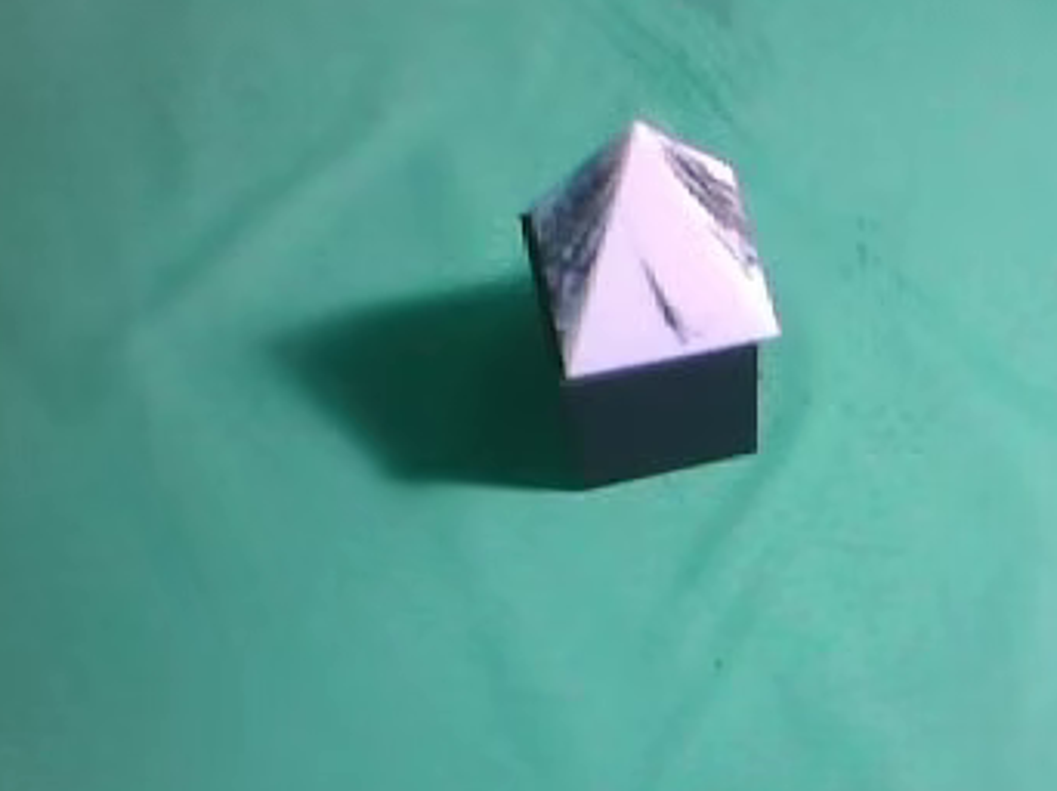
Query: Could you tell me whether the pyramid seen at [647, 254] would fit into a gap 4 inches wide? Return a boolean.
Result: true
